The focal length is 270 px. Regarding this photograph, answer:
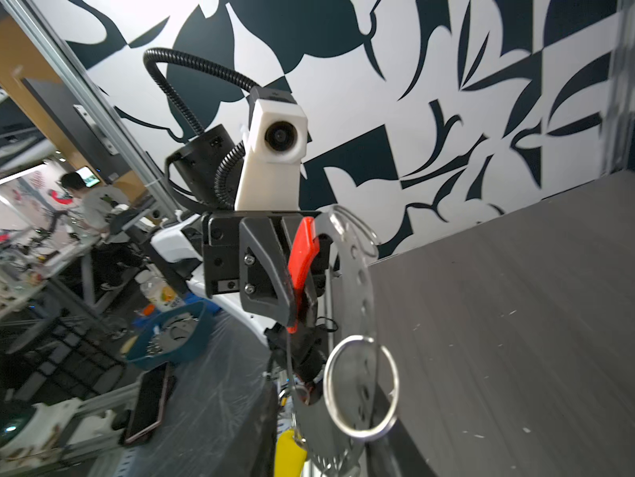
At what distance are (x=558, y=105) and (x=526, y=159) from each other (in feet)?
0.372

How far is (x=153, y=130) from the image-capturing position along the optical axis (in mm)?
613

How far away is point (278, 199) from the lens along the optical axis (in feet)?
0.691

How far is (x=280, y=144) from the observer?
0.177 metres

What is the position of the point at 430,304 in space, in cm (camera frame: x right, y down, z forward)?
(23.1, 12.7, 54.1)

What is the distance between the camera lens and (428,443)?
0.373m

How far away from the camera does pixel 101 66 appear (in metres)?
0.552

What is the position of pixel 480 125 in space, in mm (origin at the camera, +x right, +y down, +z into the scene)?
(373, -242, 606)

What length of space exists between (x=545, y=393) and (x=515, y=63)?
1.883 feet

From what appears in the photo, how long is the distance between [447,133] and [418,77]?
137mm

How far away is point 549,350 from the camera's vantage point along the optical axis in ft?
1.291

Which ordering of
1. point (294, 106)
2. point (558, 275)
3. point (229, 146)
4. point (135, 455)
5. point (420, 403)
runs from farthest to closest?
point (135, 455)
point (558, 275)
point (420, 403)
point (229, 146)
point (294, 106)

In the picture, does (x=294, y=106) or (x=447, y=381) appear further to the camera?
(x=447, y=381)

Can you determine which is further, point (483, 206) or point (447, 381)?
point (483, 206)

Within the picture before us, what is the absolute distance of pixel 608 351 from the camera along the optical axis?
0.363 metres

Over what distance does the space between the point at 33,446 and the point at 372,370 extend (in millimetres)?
1018

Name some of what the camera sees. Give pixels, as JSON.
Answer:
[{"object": "silver split ring", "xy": [327, 382]}]

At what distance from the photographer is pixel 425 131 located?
2.015 ft
